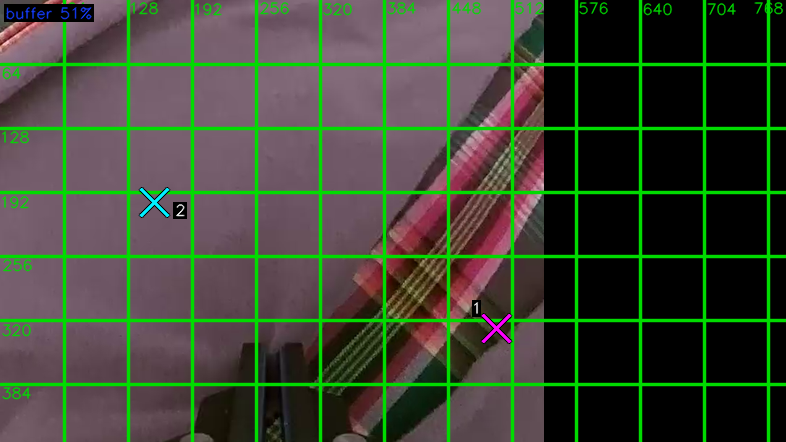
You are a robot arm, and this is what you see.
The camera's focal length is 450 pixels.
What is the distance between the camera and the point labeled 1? 5.0 in
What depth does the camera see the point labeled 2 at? 5.3 in
